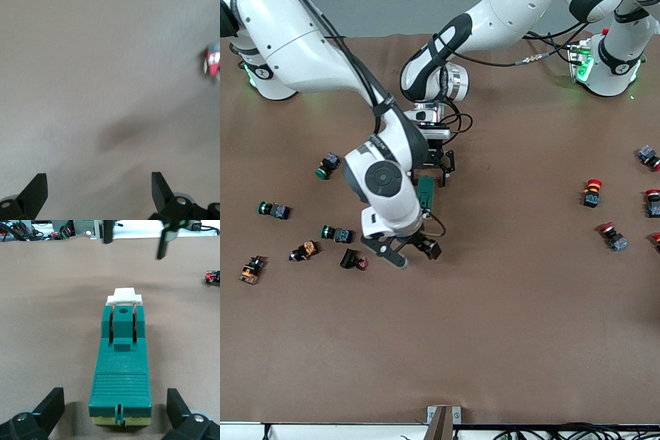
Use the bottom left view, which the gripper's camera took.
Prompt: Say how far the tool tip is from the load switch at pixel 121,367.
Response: 4.0 centimetres

